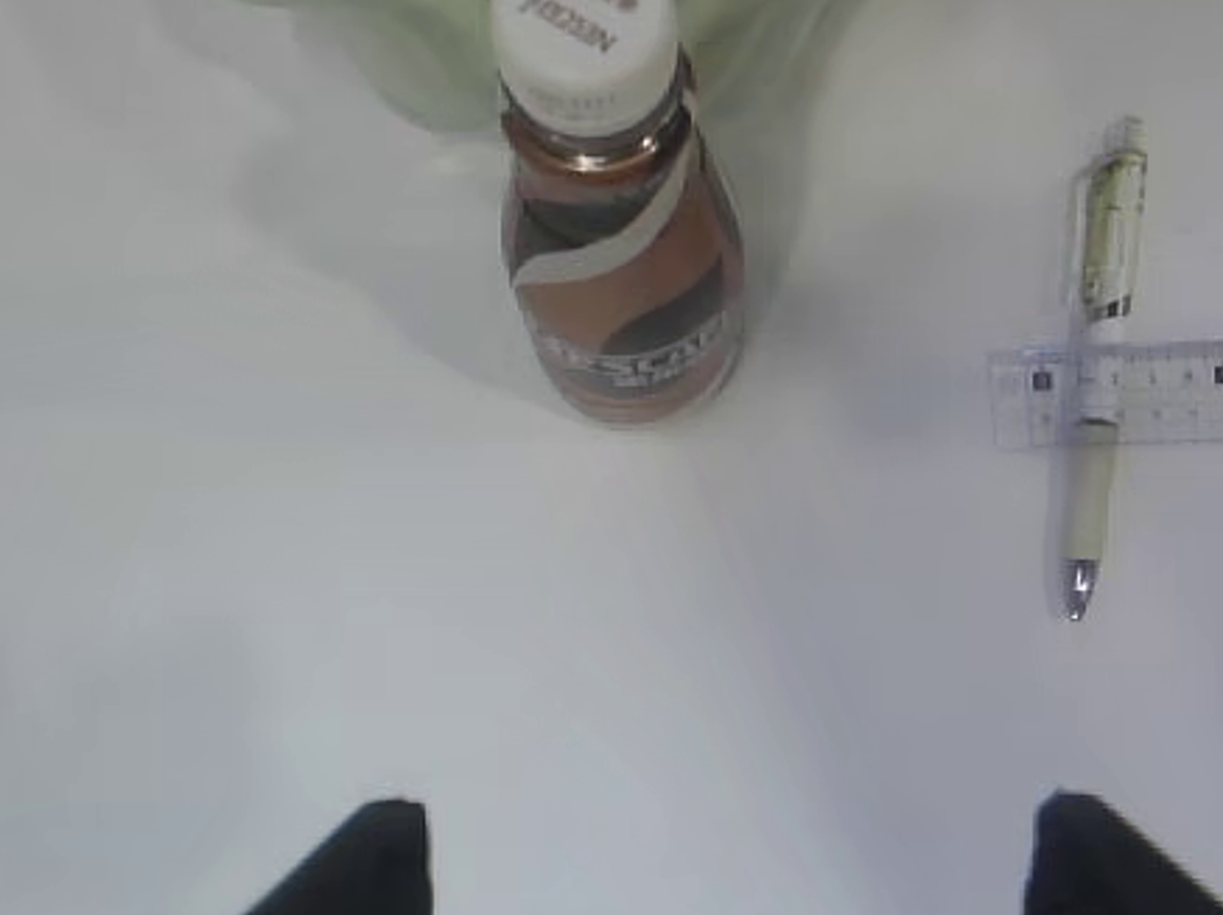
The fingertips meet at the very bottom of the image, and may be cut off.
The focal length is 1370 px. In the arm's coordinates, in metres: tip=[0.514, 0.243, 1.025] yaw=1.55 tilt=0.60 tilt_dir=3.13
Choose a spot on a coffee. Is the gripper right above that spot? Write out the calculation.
Coffee: at (611, 188)
Where the gripper would land: (720, 869)
Gap right in the picture ≈ -0.022 m
Gap up in the picture ≈ 0.127 m
Picture right, in the arm's axes = (cos(yaw), sin(yaw)) = (cos(1.55), sin(1.55)) = (0.021, 1.000)
Picture up, in the arm's axes = (-sin(yaw), cos(yaw)) = (-1.000, 0.021)
Move = gap right * picture right + gap up * picture up = -0.022 * (0.021, 1.000) + 0.127 * (-1.000, 0.021) = (-0.127, -0.019) m
New position = tip + move = (0.514, 0.243) + (-0.127, -0.019) = (0.387, 0.224) m
Distance to move = sqrt((-0.127)^2 + (-0.019)^2) = 0.128 m
Lined up (within 0.02 m)? 0.128 >= 0.02, so no
